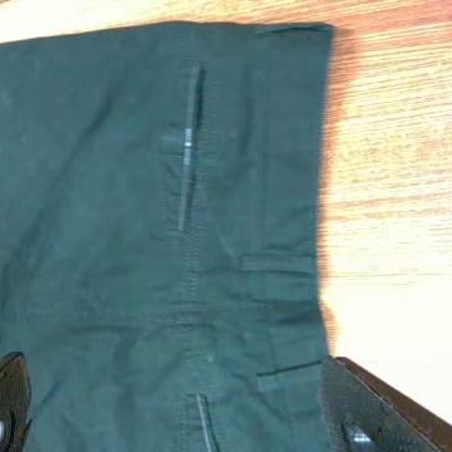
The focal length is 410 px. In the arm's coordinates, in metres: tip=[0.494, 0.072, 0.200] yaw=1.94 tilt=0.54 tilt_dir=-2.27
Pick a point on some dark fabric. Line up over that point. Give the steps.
Dark fabric: pixel (91, 244)
Spot straight below the gripper: (265, 284)
Gap right in the image ≈ -0.139 m
Gap up in the image ≈ 0.028 m
Image right, in the arm's axes = (cos(yaw), sin(yaw)) = (cos(1.94), sin(1.94)) = (-0.361, 0.933)
Image up, in the arm's axes = (-sin(yaw), cos(yaw)) = (-0.933, -0.361)
Move = gap right · image right + gap up · image up = -0.139 · (-0.361, 0.933) + 0.028 · (-0.933, -0.361) = (0.024, -0.140) m
Goal = tip + move = (0.494, 0.072) + (0.024, -0.140) = (0.518, -0.068) m
Length of the move = √(0.024² + (-0.140)²) = 0.142 m
Already lined up (within 0.02 m)? 0.142 ≥ 0.02, so no
